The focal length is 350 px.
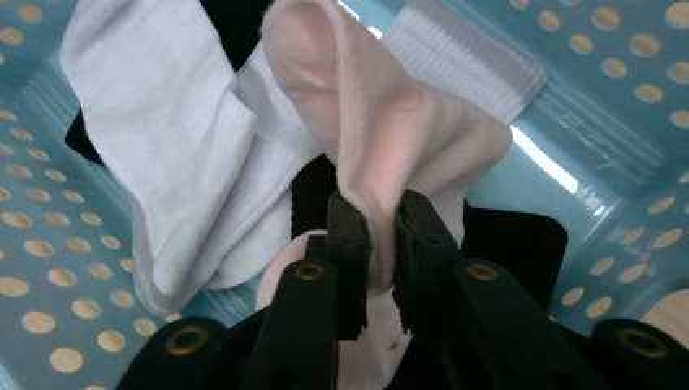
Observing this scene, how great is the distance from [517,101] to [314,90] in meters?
0.106

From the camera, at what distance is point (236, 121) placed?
13.6 centimetres

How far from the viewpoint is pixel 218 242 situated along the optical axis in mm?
150

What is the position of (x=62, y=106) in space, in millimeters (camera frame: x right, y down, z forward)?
(-155, -49, 193)

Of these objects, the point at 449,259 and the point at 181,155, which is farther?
the point at 181,155

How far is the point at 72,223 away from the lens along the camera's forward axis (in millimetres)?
150

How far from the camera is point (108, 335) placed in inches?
4.75

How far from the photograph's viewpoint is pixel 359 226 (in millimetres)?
84

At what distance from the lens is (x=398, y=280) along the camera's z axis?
88mm

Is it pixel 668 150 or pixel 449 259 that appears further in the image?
pixel 668 150

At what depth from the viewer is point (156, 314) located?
14.2 cm

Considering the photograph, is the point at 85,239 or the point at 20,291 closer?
the point at 20,291

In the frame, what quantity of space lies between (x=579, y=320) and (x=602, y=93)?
9.3cm

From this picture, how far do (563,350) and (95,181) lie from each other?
0.689 ft

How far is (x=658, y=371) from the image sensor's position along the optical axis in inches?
1.97

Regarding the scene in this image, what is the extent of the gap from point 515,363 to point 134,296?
0.478ft

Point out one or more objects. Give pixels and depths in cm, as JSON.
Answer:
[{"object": "pink sock", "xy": [382, 138], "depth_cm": 8.5}]

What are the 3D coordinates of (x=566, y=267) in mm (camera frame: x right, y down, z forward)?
(91, 30, 143)
